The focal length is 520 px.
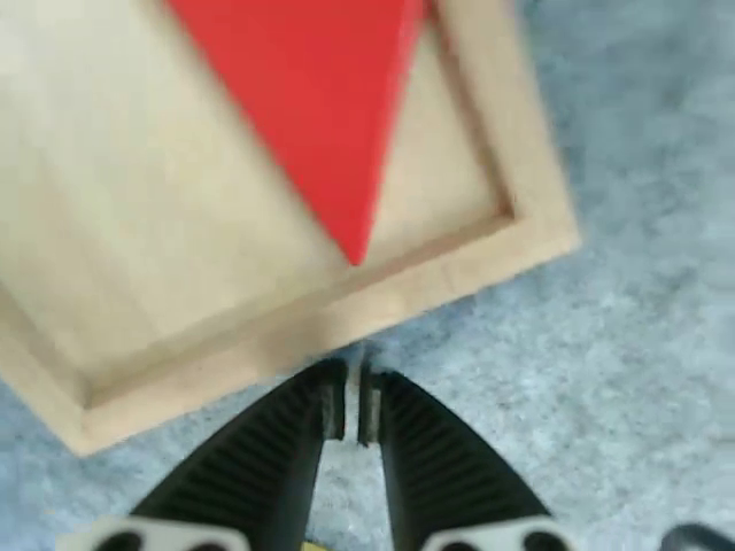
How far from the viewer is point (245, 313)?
0.111 metres

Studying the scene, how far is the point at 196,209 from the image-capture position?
0.102 m

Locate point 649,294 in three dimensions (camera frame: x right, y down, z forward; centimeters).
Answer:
(5.6, 0.4, 11.0)

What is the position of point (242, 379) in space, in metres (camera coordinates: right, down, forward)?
(-0.030, 0.022, 0.112)

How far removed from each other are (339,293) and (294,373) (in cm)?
2.3

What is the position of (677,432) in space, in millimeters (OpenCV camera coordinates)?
(71, 38, 125)

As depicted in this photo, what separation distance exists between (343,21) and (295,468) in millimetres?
73

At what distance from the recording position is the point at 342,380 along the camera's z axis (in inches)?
4.54

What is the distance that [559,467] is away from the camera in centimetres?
13.1

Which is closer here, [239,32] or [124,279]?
[239,32]

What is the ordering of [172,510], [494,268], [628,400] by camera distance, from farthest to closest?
[628,400], [494,268], [172,510]

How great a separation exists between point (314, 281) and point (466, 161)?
0.128 ft

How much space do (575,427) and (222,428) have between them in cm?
8.2

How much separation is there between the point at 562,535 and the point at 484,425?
0.050m

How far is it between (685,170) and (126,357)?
12.2cm

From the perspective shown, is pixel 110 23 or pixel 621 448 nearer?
pixel 110 23

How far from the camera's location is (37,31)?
0.089m

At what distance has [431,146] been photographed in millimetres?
95

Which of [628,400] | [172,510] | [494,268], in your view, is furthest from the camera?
[628,400]

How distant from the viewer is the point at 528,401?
0.122m

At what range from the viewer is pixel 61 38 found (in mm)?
89

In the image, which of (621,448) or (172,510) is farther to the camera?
(621,448)

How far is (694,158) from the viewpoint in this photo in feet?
0.318
